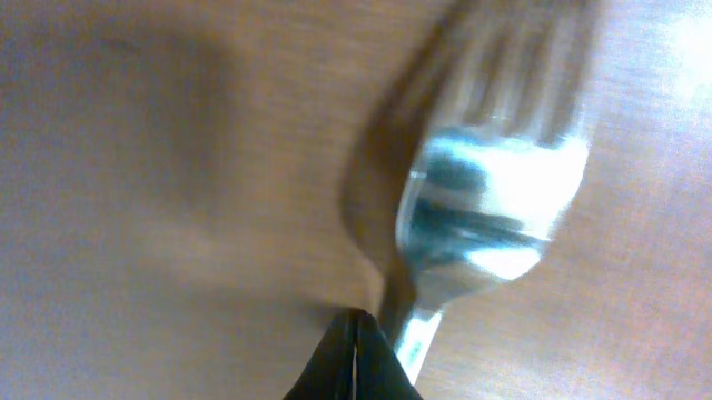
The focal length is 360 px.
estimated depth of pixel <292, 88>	7.7 cm
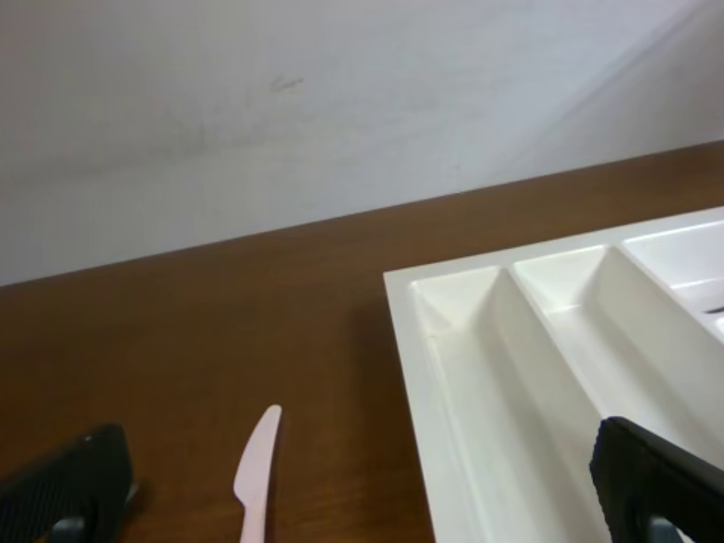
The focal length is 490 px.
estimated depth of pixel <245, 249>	59.6 cm
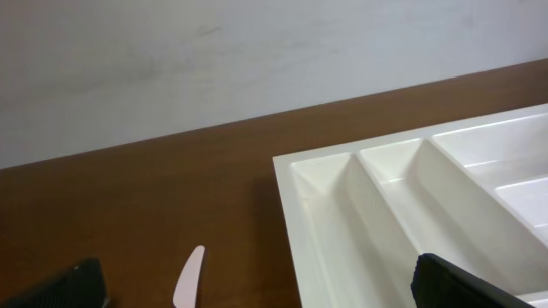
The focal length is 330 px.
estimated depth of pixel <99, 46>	54.2 cm
